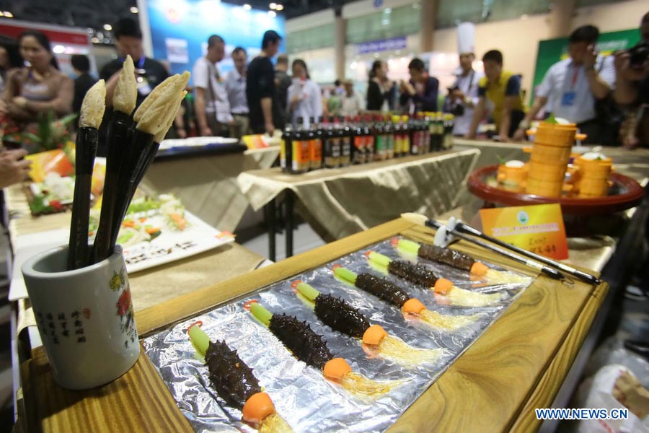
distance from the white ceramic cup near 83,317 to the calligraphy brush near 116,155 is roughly 6.4 inches
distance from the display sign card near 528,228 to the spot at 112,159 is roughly 27.1 inches
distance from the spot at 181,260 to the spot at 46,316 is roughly 14.2 inches
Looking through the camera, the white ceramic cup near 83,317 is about 16.2 inches away.
